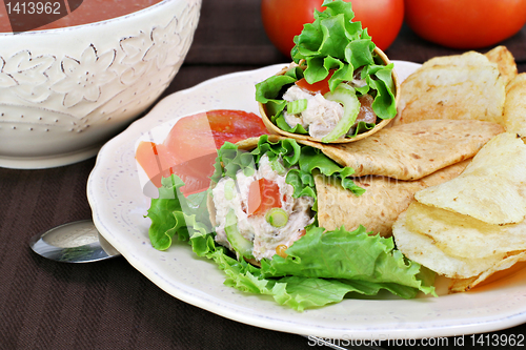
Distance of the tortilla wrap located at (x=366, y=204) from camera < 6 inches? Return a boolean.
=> false
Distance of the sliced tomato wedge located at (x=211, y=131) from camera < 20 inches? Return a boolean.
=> true
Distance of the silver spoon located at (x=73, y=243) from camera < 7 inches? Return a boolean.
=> false
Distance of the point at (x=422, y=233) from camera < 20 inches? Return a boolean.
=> true
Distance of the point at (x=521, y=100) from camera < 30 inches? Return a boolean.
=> true
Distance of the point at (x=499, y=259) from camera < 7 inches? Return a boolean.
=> false
